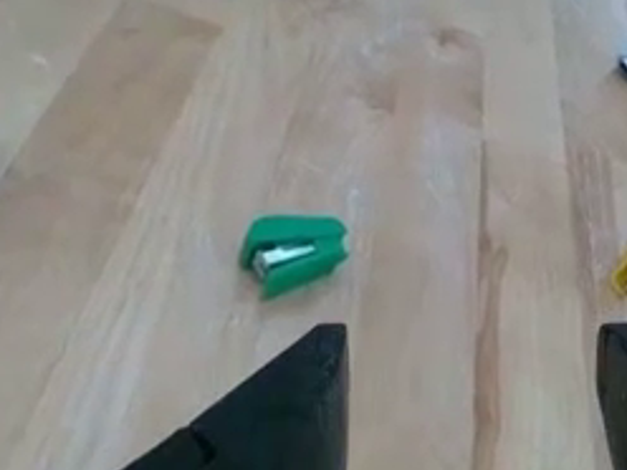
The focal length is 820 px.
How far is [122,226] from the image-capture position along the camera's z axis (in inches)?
12.14

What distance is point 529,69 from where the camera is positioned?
0.465 m

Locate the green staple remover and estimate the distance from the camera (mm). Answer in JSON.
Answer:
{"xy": [294, 253], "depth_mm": 303}

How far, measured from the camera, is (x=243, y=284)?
0.305 meters

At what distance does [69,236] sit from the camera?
0.980 feet

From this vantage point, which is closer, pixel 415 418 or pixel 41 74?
pixel 415 418

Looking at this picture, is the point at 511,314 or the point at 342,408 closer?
the point at 342,408

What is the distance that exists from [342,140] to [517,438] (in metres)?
0.156

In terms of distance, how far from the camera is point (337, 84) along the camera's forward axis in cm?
40.4

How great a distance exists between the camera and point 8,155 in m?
0.317

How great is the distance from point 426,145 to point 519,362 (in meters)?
0.123

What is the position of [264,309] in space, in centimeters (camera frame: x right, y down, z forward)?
(-1.7, 2.7, 29.9)

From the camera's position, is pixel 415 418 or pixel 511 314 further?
pixel 511 314

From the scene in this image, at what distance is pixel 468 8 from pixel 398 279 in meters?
0.237

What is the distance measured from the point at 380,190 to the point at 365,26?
0.419 feet

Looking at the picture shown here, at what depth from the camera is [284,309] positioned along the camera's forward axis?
302 millimetres

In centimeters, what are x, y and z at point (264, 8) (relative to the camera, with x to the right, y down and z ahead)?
(-2.5, -11.9, 43.2)

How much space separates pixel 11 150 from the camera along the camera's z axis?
31.9cm
